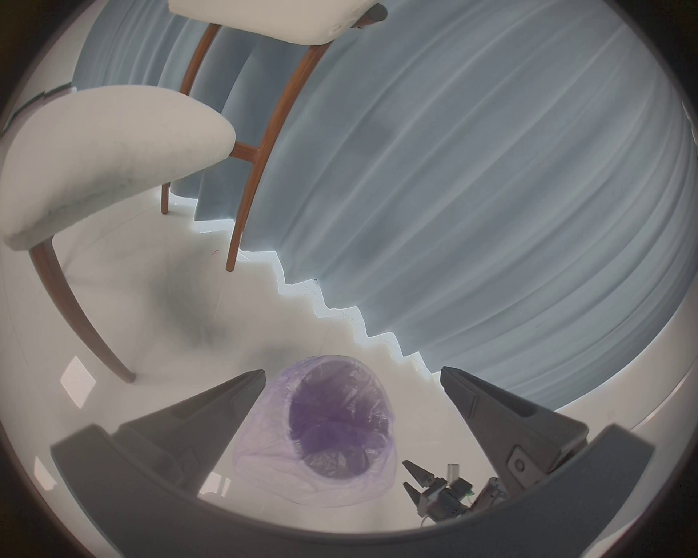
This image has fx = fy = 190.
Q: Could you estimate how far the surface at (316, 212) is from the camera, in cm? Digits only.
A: 53
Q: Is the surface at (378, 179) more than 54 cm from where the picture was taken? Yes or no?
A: No
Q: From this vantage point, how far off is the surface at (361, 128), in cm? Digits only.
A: 40
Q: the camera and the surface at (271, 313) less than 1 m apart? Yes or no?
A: Yes
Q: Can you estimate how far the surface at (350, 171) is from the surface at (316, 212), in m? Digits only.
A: 0.16
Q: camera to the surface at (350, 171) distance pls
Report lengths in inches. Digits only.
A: 17
